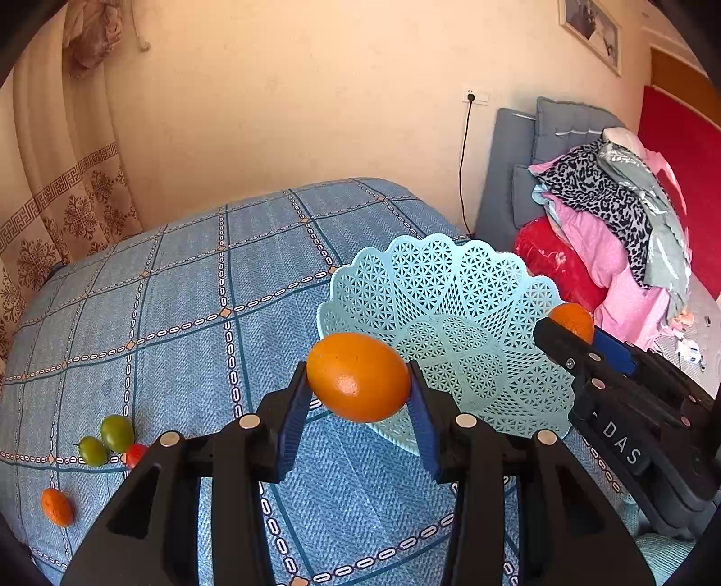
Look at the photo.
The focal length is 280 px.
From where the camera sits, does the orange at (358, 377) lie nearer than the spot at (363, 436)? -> yes
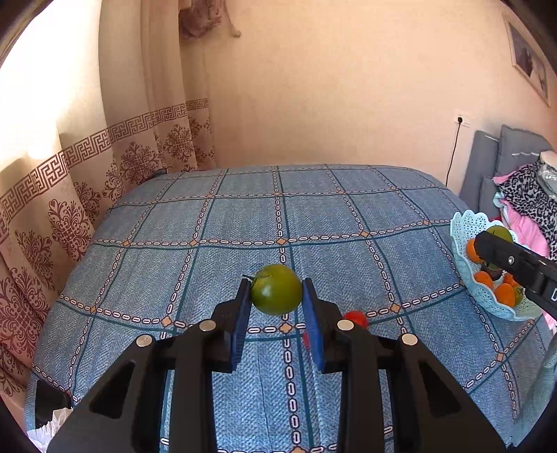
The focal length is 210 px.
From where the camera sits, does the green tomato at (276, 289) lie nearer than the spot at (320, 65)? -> yes
